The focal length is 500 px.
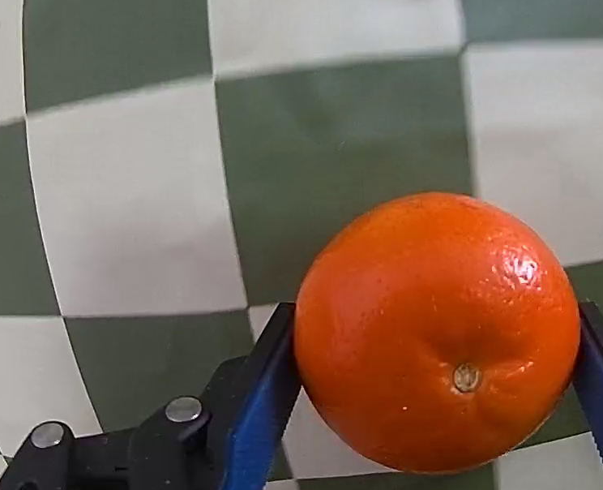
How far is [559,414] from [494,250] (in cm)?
11.7

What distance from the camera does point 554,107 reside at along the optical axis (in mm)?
138

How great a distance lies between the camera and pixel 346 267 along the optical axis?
0.315ft

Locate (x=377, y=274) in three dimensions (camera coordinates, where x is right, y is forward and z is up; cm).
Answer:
(1.4, 9.1, -0.5)

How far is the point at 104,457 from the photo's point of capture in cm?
8.1

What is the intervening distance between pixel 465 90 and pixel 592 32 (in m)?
0.049

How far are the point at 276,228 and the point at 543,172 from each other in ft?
0.288

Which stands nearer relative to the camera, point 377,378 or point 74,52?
point 377,378

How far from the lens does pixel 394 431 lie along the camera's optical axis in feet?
0.299

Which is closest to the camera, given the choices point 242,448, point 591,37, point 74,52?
point 242,448

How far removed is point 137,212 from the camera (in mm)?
165

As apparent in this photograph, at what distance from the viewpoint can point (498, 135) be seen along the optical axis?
143mm

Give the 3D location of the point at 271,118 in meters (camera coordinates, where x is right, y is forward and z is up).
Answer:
(-0.010, 0.152, 0.039)

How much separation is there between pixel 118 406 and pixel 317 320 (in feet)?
0.423

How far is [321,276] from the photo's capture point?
0.101m

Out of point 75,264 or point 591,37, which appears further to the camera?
point 75,264

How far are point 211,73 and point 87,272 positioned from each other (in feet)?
0.278

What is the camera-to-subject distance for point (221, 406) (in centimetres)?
8.9

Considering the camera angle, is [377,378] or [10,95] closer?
[377,378]

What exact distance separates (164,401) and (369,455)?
0.353 feet

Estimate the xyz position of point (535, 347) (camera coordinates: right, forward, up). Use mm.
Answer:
(43, 85, -20)

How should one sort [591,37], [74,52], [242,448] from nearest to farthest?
[242,448]
[591,37]
[74,52]

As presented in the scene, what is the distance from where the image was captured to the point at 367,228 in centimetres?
9.9
